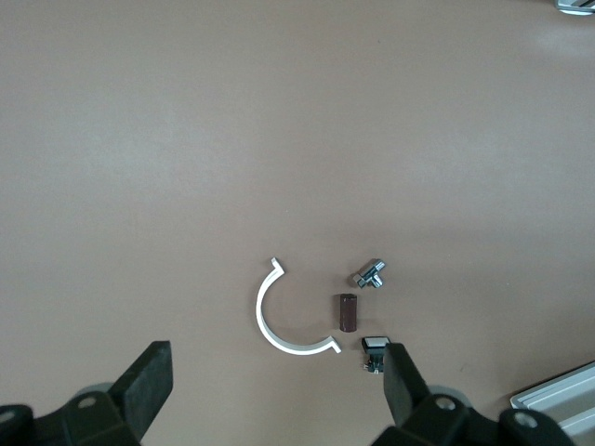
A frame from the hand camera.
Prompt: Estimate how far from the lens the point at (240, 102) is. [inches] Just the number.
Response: 23.0

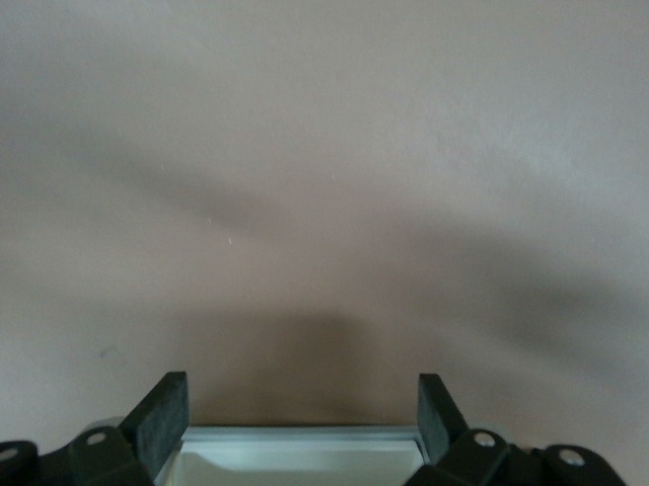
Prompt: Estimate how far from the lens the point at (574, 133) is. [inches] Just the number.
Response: 13.3

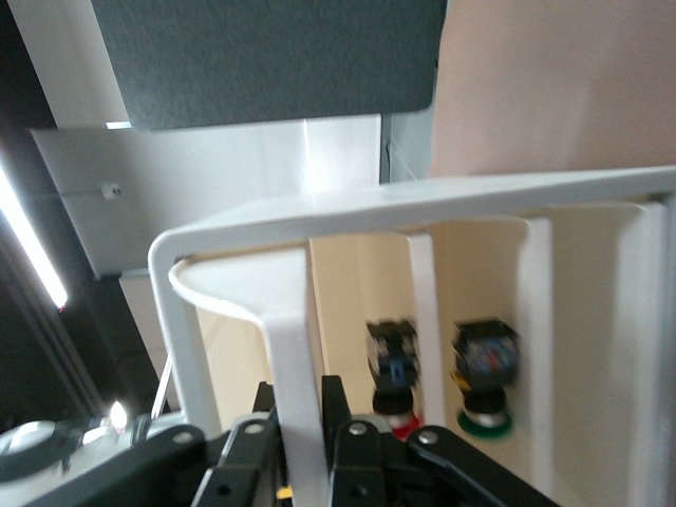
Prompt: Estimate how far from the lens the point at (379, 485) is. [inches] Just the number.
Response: 3.5

